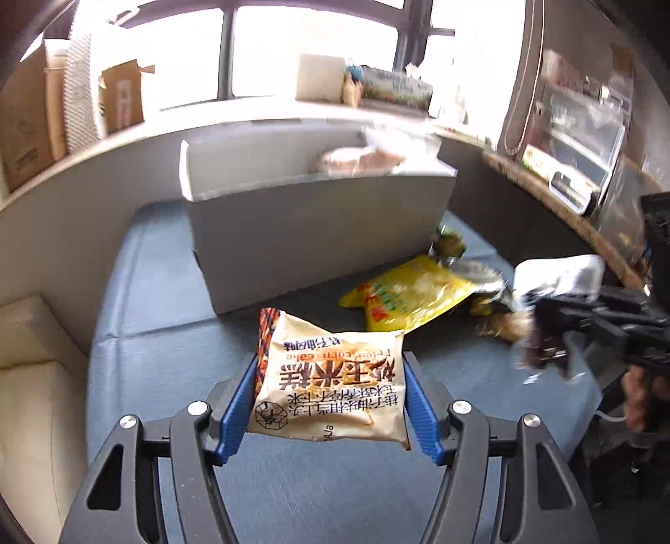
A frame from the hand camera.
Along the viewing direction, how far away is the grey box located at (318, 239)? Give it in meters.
Roughly 0.228 m.

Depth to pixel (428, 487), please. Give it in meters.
Around 0.140 m.

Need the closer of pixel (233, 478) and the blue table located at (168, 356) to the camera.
It's pixel (233, 478).

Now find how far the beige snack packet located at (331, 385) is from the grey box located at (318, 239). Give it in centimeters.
Estimated: 15.7 cm.

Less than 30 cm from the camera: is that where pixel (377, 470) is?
Yep.

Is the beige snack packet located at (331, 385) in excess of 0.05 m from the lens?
Yep.

